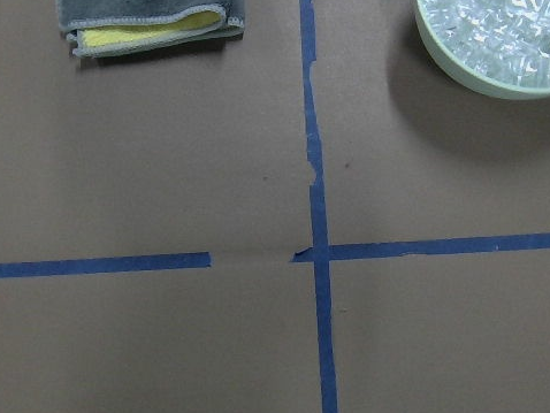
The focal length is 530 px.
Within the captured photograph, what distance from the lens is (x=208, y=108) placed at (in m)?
0.363

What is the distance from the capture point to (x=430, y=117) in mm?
359

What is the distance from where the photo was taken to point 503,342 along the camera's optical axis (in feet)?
1.095

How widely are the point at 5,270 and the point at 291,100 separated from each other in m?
0.222

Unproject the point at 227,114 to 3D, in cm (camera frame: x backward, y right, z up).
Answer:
(-36.2, -3.2, 6.2)

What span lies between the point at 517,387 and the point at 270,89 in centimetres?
24.8

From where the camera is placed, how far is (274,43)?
37.0 cm

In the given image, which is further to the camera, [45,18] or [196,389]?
[45,18]

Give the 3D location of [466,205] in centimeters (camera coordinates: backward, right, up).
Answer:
(-34.9, 12.4, 0.1)

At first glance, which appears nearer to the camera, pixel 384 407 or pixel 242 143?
pixel 384 407

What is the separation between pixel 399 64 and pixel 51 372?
307 millimetres

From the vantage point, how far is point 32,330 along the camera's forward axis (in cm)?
34.1

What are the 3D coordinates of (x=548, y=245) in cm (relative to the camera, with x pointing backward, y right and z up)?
(-34.3, 17.4, -2.5)

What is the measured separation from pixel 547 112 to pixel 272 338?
23.5 centimetres

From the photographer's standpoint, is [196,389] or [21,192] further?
[21,192]

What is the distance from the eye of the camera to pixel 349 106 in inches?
14.23

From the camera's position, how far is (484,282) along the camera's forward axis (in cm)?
34.0

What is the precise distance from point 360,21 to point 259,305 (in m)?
0.205

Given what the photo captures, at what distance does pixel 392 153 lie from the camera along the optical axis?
1.166ft

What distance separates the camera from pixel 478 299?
0.339m

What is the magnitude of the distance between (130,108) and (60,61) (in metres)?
0.062
